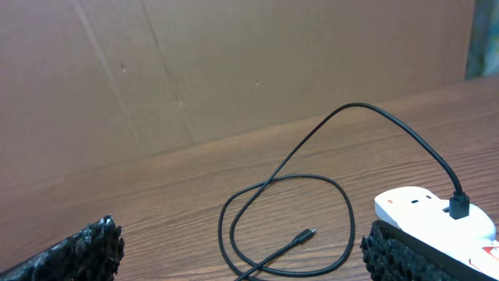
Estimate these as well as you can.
[request] Am I to the right of the black plug @ (460, 200), meaning I should slide left? (Y/N)
[reply] N
[request] With 5.6 centimetres more along my pointing direction, would I still be short of the black plug @ (460, 200)? (Y/N)
[reply] Y
